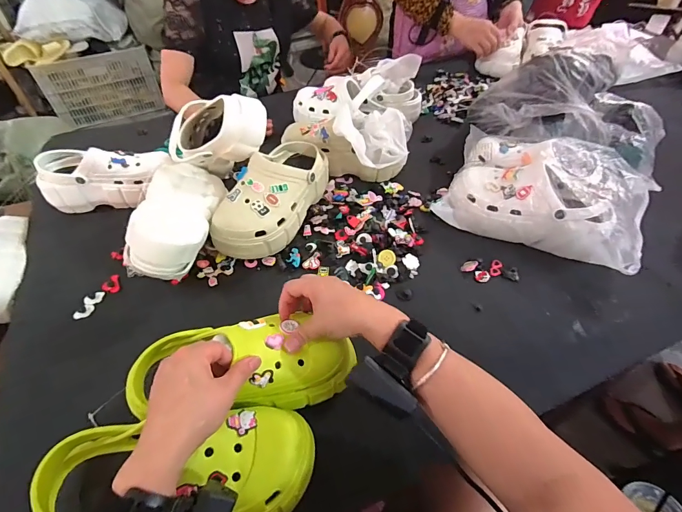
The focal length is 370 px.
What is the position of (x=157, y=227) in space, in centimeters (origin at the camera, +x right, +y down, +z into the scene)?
(-25.6, -4.0, 51.3)

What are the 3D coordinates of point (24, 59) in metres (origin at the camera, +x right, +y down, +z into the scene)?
(-1.758, -1.088, 2.044)

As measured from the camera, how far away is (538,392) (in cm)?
50.3

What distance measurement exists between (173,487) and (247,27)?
3.824 feet

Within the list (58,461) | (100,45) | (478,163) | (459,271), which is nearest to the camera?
(58,461)

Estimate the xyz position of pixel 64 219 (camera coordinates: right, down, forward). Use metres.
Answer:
(-0.528, -0.070, 0.705)

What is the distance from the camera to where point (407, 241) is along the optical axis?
0.648 meters

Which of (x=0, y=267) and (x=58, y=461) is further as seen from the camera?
(x=0, y=267)

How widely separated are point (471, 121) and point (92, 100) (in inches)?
96.64

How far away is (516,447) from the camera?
1.087ft

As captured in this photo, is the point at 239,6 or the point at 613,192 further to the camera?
the point at 239,6

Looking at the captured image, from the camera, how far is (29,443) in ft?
1.503

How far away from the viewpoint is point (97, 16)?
2.135m

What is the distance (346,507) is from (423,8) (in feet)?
3.883

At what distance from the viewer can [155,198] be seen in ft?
1.904

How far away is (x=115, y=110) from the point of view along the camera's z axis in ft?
7.703

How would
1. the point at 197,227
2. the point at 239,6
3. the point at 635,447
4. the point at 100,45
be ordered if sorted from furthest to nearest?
the point at 100,45 → the point at 635,447 → the point at 239,6 → the point at 197,227

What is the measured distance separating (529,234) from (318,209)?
0.379m

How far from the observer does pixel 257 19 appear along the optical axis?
3.645ft

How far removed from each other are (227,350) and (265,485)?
13.6cm

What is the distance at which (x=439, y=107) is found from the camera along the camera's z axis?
0.966 meters

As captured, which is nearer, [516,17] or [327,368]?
[327,368]

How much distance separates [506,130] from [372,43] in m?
1.343
